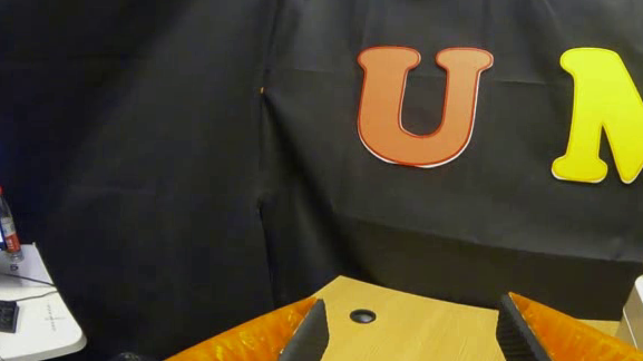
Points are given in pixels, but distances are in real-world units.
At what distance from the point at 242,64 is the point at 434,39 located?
1.506ft

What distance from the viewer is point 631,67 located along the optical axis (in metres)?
0.439

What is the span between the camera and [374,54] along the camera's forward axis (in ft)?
2.506

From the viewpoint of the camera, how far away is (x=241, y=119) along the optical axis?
83.1 centimetres

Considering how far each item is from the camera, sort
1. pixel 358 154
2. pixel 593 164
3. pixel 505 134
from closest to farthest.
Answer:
pixel 593 164 → pixel 505 134 → pixel 358 154

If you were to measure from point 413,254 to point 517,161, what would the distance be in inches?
12.91

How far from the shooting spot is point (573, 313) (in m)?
0.573

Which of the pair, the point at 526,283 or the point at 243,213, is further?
the point at 243,213

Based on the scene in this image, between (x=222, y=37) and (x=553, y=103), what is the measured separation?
75.0 centimetres

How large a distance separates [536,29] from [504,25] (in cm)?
7.2

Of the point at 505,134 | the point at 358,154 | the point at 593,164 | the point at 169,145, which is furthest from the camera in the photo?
the point at 358,154

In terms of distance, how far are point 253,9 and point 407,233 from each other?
72.5 centimetres

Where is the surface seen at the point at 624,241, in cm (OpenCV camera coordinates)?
(57.1, 15.5, 49.0)

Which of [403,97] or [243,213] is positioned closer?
[403,97]

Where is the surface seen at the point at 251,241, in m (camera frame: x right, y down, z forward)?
(-0.184, 0.174, 0.883)

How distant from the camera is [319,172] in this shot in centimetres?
84.7

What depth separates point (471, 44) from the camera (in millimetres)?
645

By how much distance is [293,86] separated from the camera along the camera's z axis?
0.843 metres

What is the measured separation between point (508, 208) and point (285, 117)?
1.869ft

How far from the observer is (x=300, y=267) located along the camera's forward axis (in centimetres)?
92.8

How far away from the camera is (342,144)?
0.814m

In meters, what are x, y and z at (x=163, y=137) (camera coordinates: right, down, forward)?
(-0.343, -0.092, 0.698)

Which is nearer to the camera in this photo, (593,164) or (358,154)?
(593,164)
